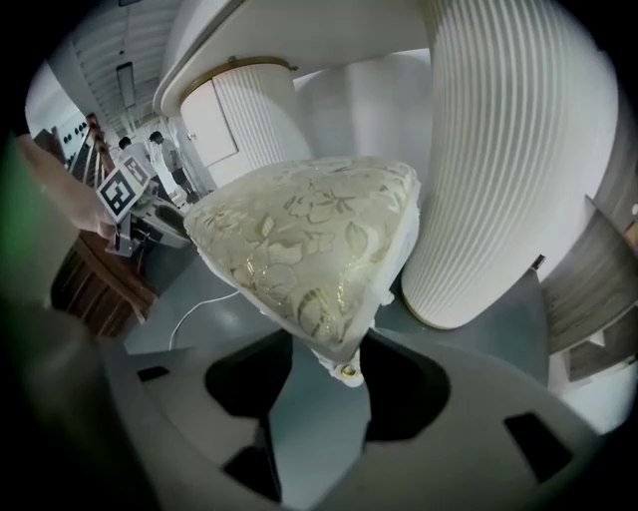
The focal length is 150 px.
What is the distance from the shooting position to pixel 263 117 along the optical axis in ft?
1.075

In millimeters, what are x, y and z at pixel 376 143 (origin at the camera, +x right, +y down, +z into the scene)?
(253, -495, 564)

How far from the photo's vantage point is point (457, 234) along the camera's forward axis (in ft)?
0.691

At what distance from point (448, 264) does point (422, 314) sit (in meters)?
0.197

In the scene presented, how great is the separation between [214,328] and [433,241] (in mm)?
741

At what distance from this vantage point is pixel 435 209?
0.803 feet

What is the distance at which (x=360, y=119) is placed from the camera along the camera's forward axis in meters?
0.525

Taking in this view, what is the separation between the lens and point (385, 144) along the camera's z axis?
54.6 cm

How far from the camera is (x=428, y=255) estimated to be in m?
0.291

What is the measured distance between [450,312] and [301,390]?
0.428 metres

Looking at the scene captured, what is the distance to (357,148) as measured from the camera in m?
0.629

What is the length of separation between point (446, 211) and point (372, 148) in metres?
0.553

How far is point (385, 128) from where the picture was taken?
19.57 inches

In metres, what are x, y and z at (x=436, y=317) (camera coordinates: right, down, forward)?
(0.314, 0.176, 0.327)

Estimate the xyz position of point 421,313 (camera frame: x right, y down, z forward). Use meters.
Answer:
(0.291, 0.175, 0.367)

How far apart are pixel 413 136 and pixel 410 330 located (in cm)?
71.5

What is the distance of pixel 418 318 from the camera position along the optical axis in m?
0.384

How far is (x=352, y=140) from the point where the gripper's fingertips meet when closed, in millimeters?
798

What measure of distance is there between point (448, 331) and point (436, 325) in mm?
56
